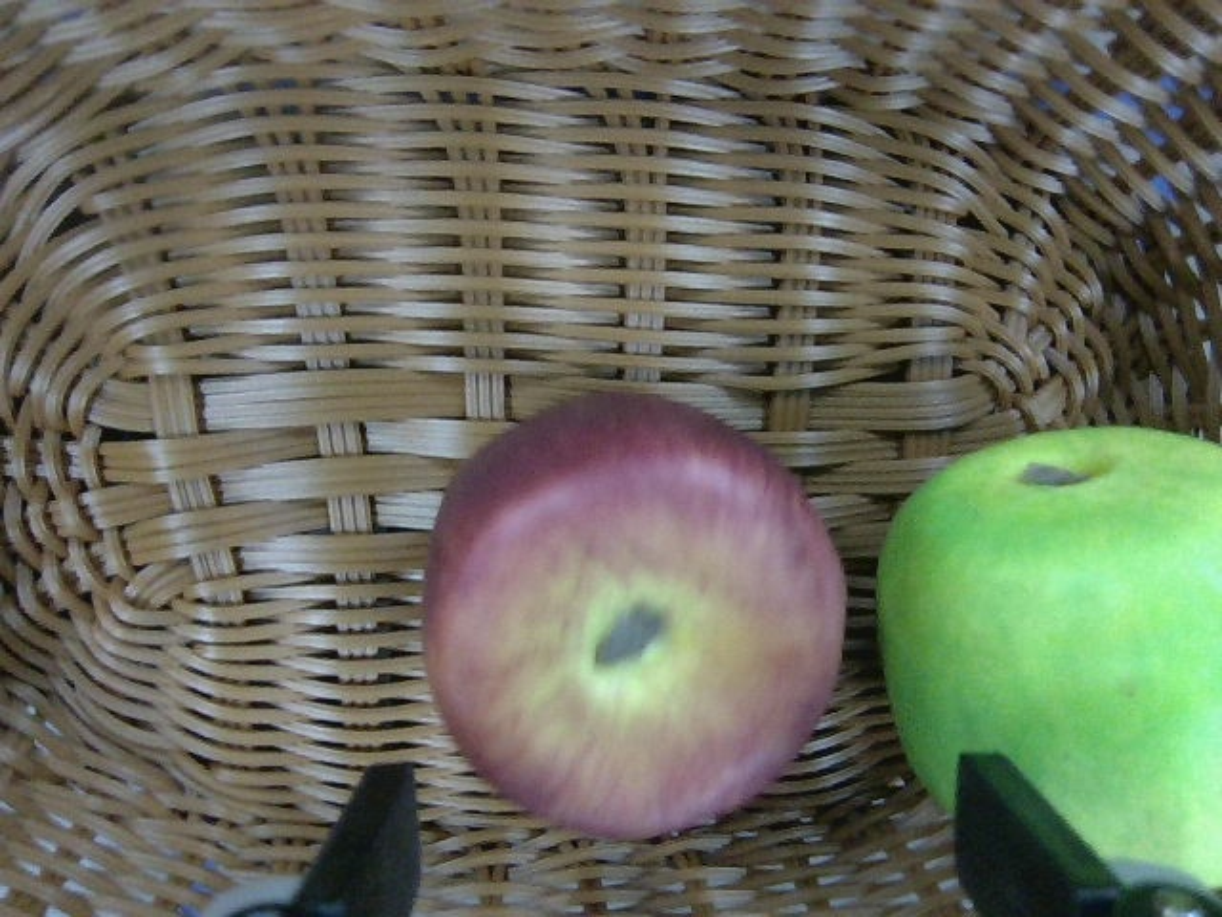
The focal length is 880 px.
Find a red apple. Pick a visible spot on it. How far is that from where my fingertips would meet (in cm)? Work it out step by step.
Where the fingertips would meet: pixel (682, 784), depth ≈ 16.0 cm
Red apple: pixel (634, 583), depth ≈ 13.0 cm
Ahead = object depth − fingertip depth = 13.0 − 16.0 = -3.0 cm
Right of the fingertips ≈ -0.9 cm
Down from the fingertips ≈ -4.1 cm
Total distance = √(ahead² + right² + down²) = √((-3.0)² + (-0.9)² + (-4.1)²) = 5.2 cm
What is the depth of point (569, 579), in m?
0.129
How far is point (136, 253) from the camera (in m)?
0.173
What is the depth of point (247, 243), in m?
0.175
